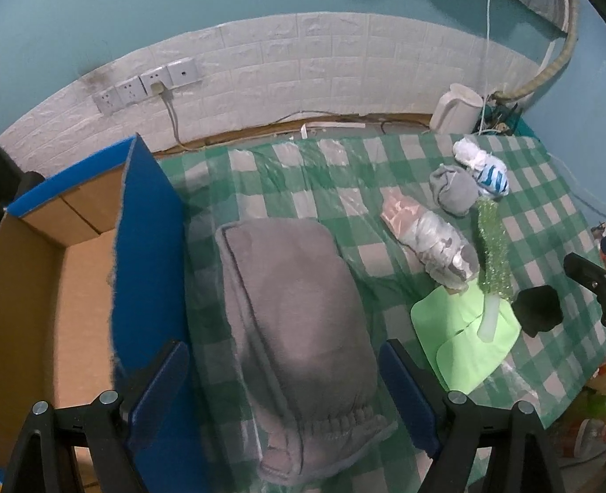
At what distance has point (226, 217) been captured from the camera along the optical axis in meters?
0.254

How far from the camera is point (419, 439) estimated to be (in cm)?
6.3

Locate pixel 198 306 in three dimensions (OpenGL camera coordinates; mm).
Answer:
(-90, -52, -218)

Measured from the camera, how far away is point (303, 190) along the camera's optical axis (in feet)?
0.928

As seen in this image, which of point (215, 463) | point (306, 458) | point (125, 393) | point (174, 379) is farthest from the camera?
point (215, 463)

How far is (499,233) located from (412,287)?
0.132 m

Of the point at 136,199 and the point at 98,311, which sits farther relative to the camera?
the point at 98,311

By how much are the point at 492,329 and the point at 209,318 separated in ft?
0.906

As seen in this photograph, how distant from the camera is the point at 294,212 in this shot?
0.270 metres

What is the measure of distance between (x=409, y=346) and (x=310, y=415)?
5.02 inches

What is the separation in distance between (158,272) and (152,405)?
13.7cm

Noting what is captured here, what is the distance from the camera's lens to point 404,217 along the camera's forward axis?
10.03 inches

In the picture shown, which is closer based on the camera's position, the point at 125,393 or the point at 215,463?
the point at 125,393

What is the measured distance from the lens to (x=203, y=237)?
0.824 feet

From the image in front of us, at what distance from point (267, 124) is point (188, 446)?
89.5 cm

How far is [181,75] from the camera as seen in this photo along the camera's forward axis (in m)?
0.601

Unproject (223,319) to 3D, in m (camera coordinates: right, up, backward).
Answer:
(-0.064, -0.059, -0.208)

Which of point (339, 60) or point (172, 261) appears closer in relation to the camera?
point (172, 261)

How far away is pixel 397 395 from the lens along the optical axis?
0.086m

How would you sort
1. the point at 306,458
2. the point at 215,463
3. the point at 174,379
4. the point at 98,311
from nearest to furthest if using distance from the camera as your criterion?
the point at 174,379 < the point at 306,458 < the point at 215,463 < the point at 98,311

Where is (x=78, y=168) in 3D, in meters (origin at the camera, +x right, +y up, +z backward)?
(-0.211, 0.080, -0.185)

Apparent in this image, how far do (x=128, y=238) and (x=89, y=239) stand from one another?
0.206 meters

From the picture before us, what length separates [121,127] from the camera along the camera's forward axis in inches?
26.72
